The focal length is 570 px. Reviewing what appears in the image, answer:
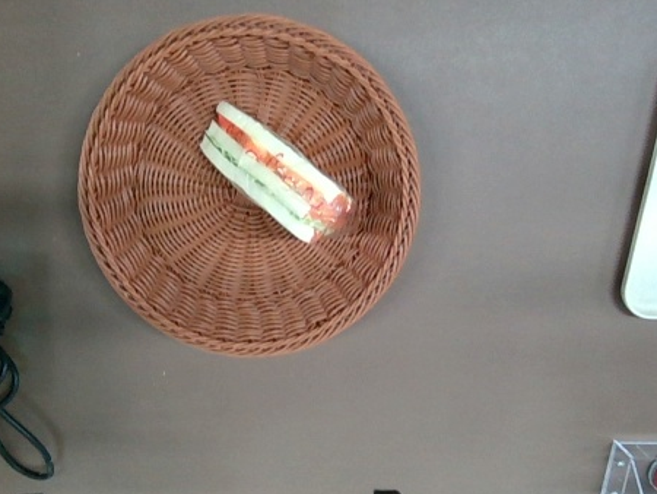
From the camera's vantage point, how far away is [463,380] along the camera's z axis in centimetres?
61.0

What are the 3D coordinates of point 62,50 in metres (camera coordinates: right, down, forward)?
(-0.237, -0.174, 0.494)

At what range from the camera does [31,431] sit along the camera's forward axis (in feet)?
1.906

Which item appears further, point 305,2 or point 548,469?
point 548,469

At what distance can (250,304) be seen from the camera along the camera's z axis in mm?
551

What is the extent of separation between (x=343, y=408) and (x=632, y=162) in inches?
14.86

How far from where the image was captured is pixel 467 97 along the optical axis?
0.539m

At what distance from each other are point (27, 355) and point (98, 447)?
0.127 meters

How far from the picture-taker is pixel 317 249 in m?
0.543

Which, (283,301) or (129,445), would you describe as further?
(129,445)

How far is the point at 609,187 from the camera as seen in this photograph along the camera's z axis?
573 millimetres

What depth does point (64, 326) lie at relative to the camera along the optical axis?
555 mm

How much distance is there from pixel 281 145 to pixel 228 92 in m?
0.093

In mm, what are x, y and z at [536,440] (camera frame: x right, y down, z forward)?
(231, 216, 636)

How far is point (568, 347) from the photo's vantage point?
61.2 centimetres

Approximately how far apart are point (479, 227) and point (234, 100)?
26.5 centimetres

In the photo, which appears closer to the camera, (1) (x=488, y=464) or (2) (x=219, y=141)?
(2) (x=219, y=141)
